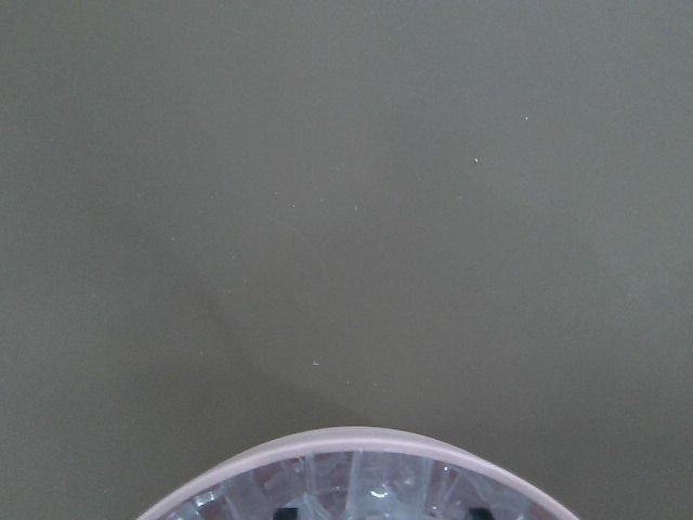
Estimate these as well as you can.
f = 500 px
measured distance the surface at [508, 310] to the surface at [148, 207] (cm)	18.2
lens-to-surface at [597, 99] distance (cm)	25.0
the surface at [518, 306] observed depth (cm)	24.7
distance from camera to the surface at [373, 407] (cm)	24.4
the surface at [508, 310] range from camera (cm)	24.7
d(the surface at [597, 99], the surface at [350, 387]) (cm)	18.8
